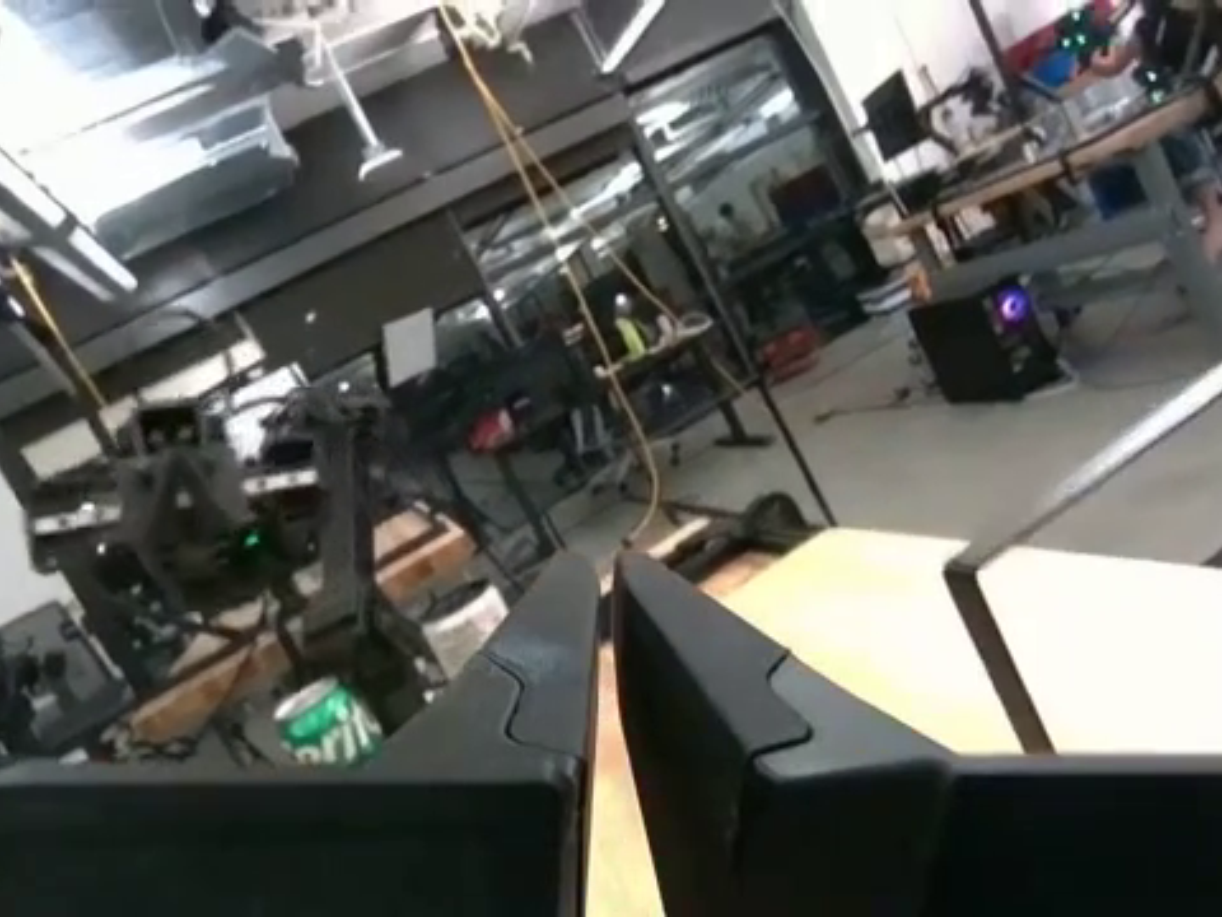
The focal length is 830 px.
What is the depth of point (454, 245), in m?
4.01
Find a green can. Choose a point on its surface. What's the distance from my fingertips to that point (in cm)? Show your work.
Where the fingertips would meet: at (624, 597), depth ≈ 10.9 cm
Green can: at (329, 724), depth ≈ 65.3 cm
Ahead = object depth - fingertip depth = 65.3 - 10.9 = 54.4 cm
Right of the fingertips ≈ -18.1 cm
Down from the fingertips ≈ 19.4 cm
Straight-line distance = √(ahead² + right² + down²) = √(54.4² + (-18.1)² + 19.4²) = 60.5 cm
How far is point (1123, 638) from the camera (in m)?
0.36
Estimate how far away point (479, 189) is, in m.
3.99
